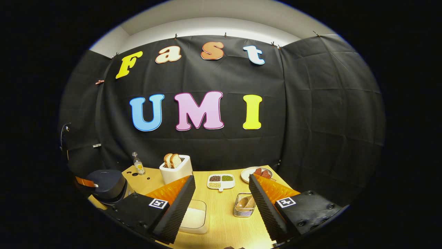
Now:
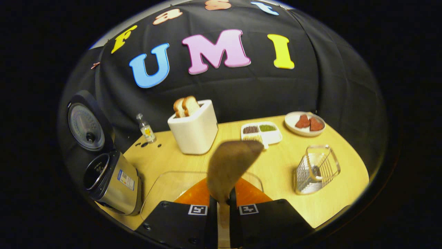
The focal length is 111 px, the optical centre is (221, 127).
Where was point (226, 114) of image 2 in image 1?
[200, 163]
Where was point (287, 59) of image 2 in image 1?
[255, 120]
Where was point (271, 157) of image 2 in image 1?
[223, 196]
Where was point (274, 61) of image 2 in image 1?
[243, 124]
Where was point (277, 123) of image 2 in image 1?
[235, 175]
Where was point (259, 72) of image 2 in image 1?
[229, 134]
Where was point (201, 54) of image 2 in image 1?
[187, 114]
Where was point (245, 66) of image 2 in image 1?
[219, 129]
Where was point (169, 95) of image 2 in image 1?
[158, 142]
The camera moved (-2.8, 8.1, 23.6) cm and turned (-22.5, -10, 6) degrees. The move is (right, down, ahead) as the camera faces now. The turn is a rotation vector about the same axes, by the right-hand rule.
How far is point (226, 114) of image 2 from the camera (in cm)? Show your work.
Match in image 1: (200, 163)
Lens distortion: too large to triangulate
Estimated depth ≈ 66.4 cm
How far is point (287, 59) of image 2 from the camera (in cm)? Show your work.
Match in image 1: (255, 120)
Lens distortion: too large to triangulate
Estimated depth ≈ 49.2 cm
